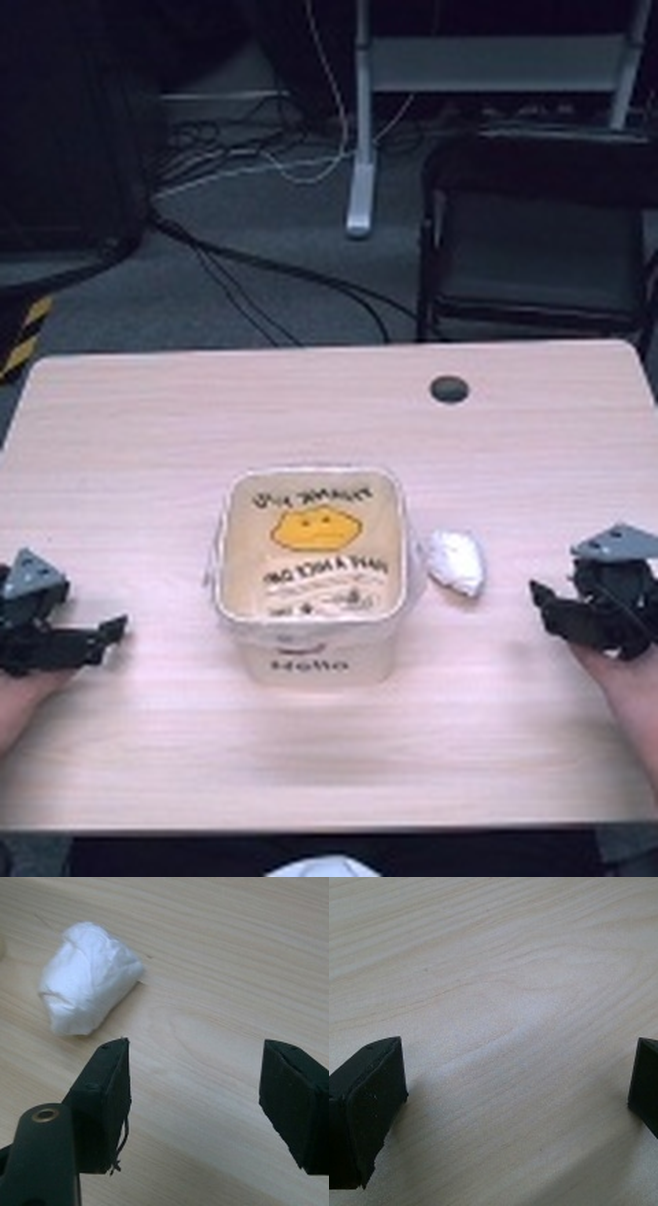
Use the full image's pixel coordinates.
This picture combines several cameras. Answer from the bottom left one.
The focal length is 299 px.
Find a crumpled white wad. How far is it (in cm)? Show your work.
Pixel: (87, 977)
Edges: (52, 958), (113, 1007)
Span in the image = √((113 − 52)² + (1007 − 958)²) = 78 px
Real span ≈ 4.1 cm
Depth = focal length × real span ÷ span in the image = 299 × 4.1 ÷ 78 = 15.7 cm
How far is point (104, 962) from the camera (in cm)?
15.9
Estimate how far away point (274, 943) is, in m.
0.225
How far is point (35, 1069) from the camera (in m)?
0.162
